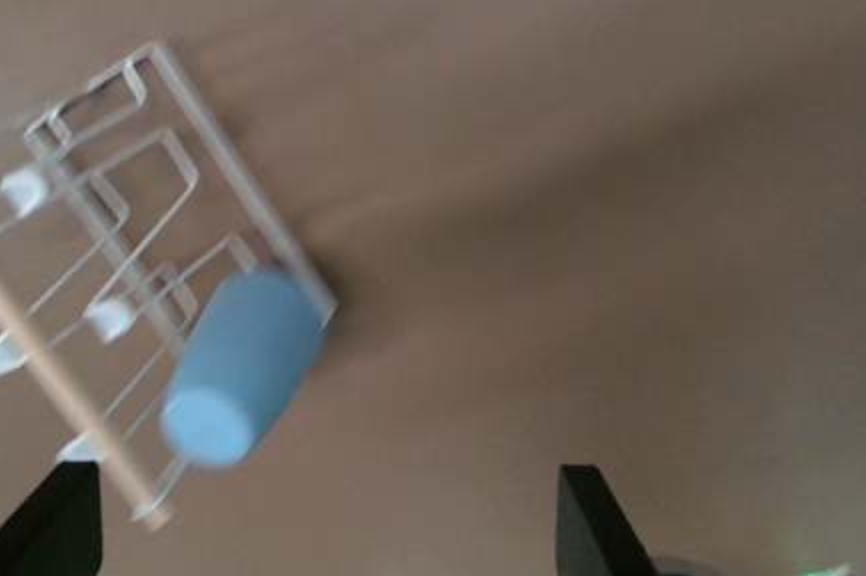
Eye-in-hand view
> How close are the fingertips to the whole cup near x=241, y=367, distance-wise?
29.9 cm
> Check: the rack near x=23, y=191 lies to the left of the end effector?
yes
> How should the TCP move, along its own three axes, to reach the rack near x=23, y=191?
left 17.3 cm; up 3.9 cm; forward 23.3 cm
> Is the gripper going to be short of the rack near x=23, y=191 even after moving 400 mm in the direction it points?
no
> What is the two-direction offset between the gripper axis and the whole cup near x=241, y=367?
left 7.3 cm; down 6.9 cm
